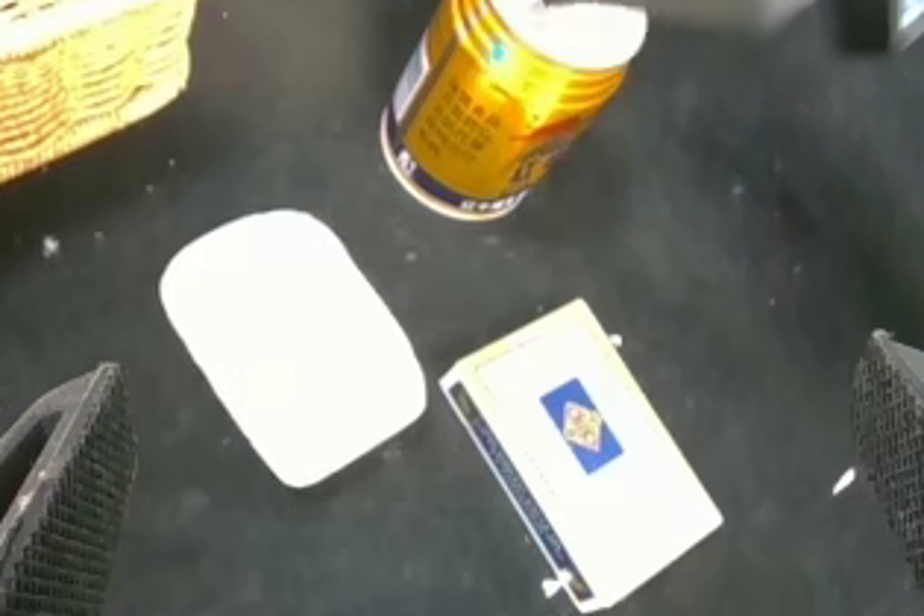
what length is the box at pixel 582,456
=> ~0.094m.
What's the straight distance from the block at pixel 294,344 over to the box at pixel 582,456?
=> ~0.105m.
